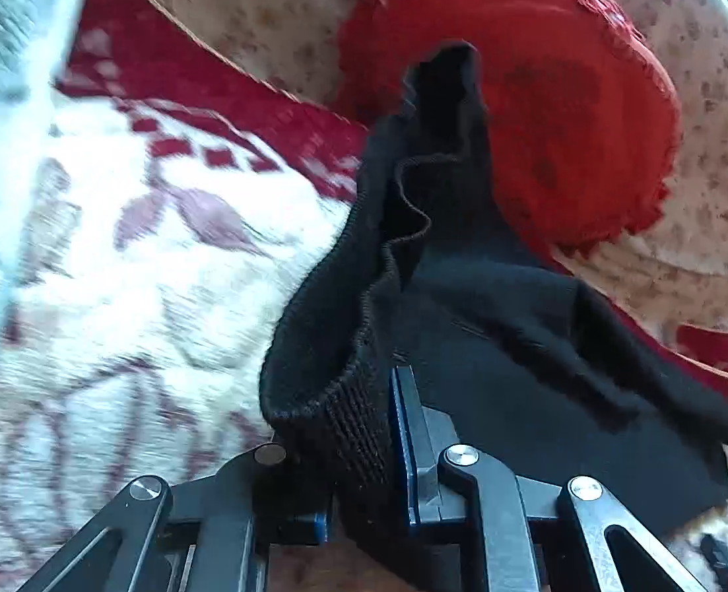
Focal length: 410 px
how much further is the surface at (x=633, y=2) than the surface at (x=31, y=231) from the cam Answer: The distance from the camera to the surface at (x=633, y=2) exceeds that to the surface at (x=31, y=231) by 21.6 cm.
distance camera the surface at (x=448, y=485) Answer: The range from the camera to the surface at (x=448, y=485) is 7.6 cm.
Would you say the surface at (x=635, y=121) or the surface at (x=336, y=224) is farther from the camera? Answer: From the camera's viewpoint, the farther of the surface at (x=635, y=121) and the surface at (x=336, y=224) is the surface at (x=635, y=121).
